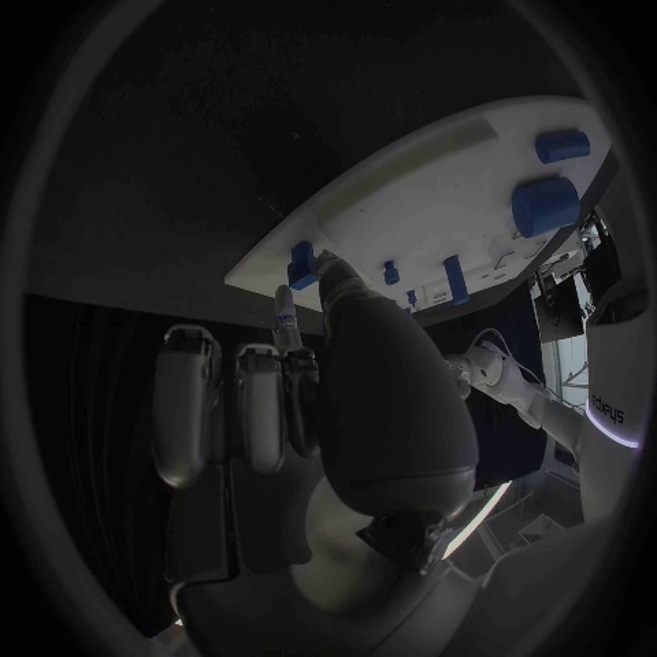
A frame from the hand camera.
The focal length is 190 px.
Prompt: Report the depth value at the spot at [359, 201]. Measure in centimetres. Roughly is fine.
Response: 9 cm

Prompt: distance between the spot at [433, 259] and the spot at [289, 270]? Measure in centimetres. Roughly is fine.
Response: 13 cm

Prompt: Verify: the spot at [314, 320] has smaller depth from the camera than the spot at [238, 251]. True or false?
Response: false

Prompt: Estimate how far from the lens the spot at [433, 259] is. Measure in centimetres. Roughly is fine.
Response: 15 cm

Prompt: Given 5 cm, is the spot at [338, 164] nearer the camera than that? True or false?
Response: false

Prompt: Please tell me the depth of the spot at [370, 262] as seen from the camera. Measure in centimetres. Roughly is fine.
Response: 15 cm

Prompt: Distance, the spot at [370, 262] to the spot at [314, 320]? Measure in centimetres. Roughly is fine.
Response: 21 cm

